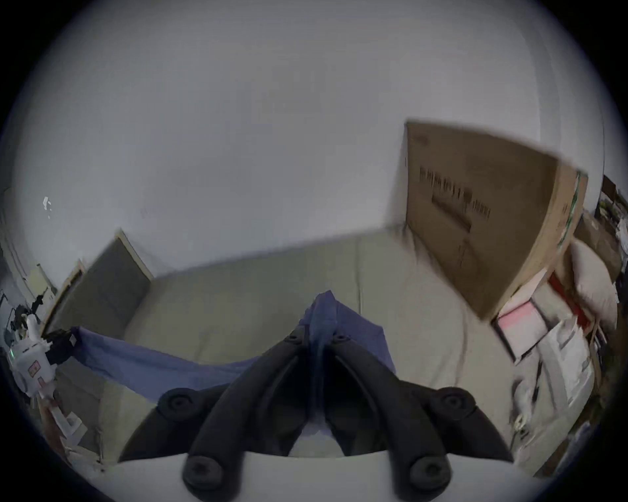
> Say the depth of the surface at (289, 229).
Around 82.1 cm.
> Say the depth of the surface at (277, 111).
Around 53.0 cm.
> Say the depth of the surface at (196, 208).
Around 70.8 cm.
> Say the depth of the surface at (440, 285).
Around 51.7 cm.
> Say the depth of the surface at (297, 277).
Around 67.8 cm.
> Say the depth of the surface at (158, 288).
Around 78.1 cm.
